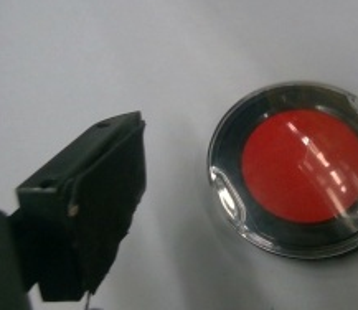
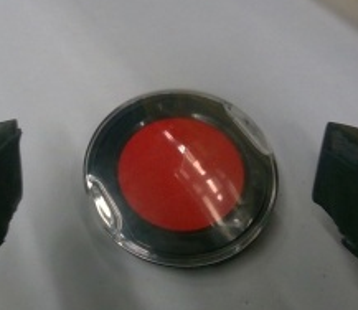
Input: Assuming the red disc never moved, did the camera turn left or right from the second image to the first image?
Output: left
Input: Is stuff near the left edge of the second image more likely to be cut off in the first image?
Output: no
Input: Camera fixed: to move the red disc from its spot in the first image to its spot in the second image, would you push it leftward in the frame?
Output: yes
